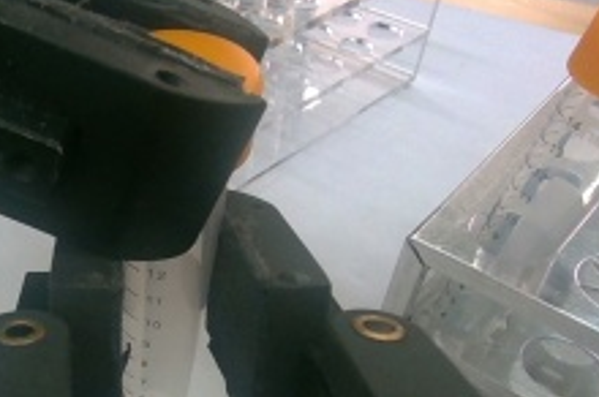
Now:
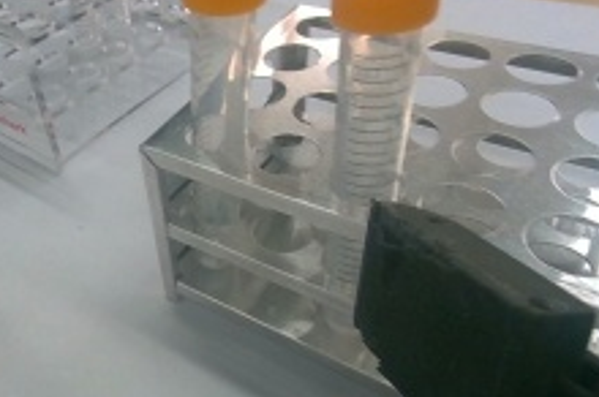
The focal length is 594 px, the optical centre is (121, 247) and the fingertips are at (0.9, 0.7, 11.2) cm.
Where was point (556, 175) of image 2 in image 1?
out of view
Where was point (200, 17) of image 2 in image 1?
[596, 105]
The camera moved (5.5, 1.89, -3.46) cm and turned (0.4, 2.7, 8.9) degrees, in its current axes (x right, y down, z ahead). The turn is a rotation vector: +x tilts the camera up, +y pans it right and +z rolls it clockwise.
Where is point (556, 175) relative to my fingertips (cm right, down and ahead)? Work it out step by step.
Match in image 1: out of view, so can't triangulate
Estimated depth ≈ 14.3 cm
Right of the camera = (x - centre x) × depth / focal length = (556 - 121) × 14.3 / 594 = 10.5 cm
Down from the camera = (y - centre y) × depth / focal length = (175 - 247) × 14.3 / 594 = -1.7 cm
From the fingertips = (right, down, depth) - fingertips = (10.5, -1.7, 14.3) - (0.9, 0.7, 11.2) = (9.6, -2.4, 3.1) cm
If I closed now, would that point be between the fingertips? no
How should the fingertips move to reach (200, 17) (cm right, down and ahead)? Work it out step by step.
Match in image 1: (596, 105)
Lens distortion: small
Without the rotation = (596, 105) rotated by (-0.4, -2.7, -8.9) degrees = (525, 47)
Disparity in x = 525 - 200 = 325 px
Pixels from centre = 525 - 121 = 404 px
Depth = (focal length × move right - pixels from centre × move ahead) / disparity = (594 × 5.5 - 404 × (-3.46)) / 325 = (3267 - (-1397.84)) / 325 = 4664.84 / 325 = 14.4 cm
Right of the camera = (x - centre x) × depth / focal length = (200 - 121) × 14.4 / 594 = 1.9 cm
Down from the camera = (y - centre y) × depth / focal length = (17 - 247) × 14.4 / 594 = -5.6 cm
From the fingertips = (right, down, depth) - fingertips = (1.9, -5.6, 14.4) - (0.9, 0.7, 11.2) = (1.0, -6.3, 3.2) cm
If I closed now, would that point be between the fingertips? no
